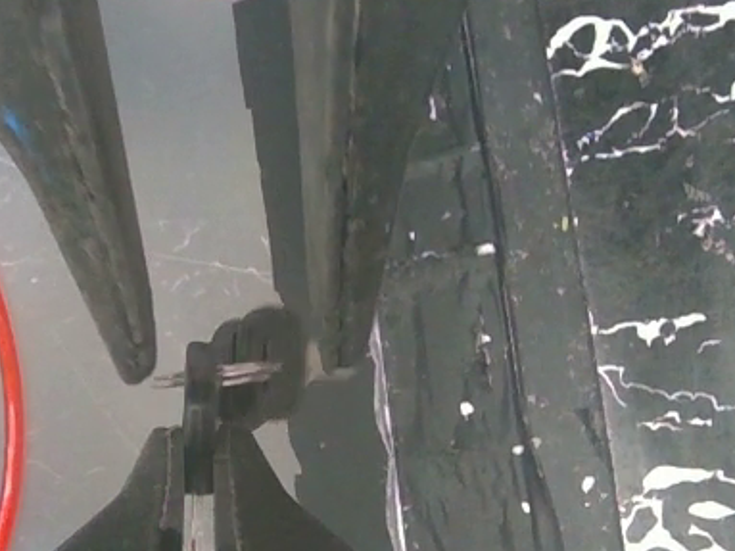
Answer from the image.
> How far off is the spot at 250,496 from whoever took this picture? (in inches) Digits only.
4.0
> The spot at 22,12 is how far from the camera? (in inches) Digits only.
3.2
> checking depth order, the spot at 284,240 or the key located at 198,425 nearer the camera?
key located at 198,425
